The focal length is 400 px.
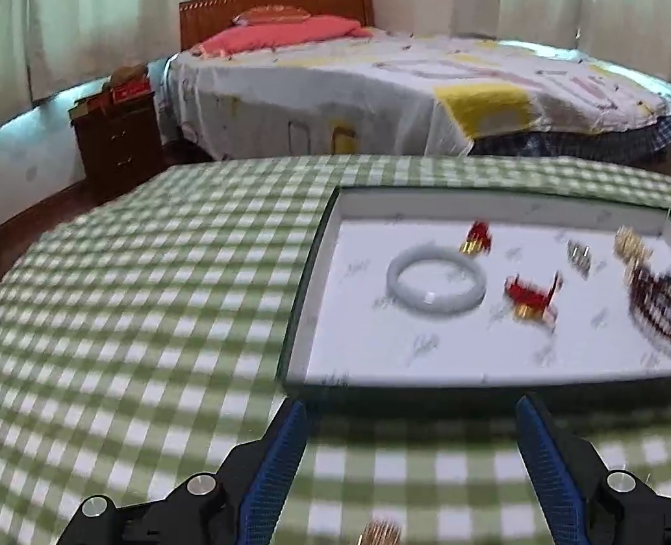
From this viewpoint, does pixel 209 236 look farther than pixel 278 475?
Yes

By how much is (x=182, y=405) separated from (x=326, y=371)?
0.288 ft

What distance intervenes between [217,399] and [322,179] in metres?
0.287

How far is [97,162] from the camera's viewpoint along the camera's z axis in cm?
173.2

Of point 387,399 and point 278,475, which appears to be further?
point 387,399

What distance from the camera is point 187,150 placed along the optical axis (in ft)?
6.965

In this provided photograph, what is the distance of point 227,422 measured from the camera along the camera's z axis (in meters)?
0.199

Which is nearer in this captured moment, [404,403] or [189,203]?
[404,403]

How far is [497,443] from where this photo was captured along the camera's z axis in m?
0.171

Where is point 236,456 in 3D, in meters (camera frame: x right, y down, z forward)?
(-0.024, 0.041, 0.082)

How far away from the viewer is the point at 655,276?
10.14 inches

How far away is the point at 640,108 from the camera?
93.1 centimetres

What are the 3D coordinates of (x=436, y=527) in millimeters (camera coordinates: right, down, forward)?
(39, 109, 141)

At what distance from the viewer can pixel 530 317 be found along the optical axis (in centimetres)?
23.5

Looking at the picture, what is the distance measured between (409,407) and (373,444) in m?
0.026

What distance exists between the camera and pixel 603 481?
2.30 inches

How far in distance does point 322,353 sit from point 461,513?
4.71 inches
